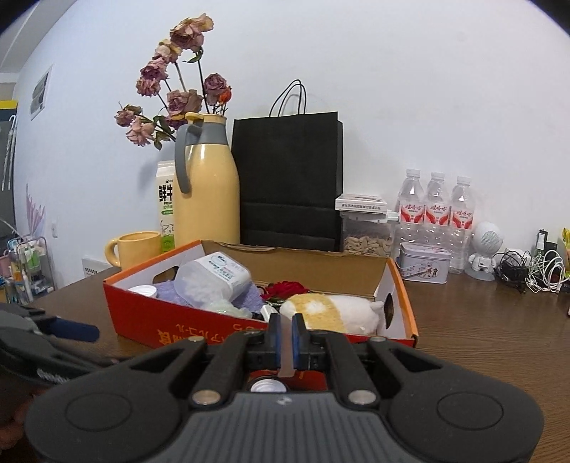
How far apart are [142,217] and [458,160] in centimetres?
100.1

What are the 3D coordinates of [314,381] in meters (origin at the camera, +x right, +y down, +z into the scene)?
(0.025, 0.106, 0.208)

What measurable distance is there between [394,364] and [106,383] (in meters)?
0.081

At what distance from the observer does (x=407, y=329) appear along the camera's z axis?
0.196m

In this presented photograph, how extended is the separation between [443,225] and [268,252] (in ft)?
1.290

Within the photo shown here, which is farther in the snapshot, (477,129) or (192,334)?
(477,129)

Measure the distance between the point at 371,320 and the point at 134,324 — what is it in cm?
26.5

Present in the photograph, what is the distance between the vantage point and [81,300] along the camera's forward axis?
1.147 ft

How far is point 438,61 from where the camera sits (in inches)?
17.47

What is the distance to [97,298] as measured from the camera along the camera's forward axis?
0.366 metres

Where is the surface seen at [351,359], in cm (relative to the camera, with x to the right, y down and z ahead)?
(2.0, 3.1, 7.5)

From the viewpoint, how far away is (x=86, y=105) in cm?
82.7

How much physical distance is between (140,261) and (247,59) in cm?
61.0

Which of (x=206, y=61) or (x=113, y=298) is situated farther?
(x=206, y=61)

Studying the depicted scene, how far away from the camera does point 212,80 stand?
1.510 feet

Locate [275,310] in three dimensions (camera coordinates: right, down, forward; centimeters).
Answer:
(-1.1, 6.3, 31.1)

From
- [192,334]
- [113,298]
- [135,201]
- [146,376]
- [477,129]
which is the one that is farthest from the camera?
[135,201]

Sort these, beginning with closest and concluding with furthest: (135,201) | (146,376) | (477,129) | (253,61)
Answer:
1. (146,376)
2. (477,129)
3. (253,61)
4. (135,201)

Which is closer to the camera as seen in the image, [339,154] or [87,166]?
[339,154]

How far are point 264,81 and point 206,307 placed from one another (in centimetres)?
62.4

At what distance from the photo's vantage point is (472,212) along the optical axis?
19.00 inches

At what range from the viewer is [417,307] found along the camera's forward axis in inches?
14.76

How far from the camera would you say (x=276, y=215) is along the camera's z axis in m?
0.571
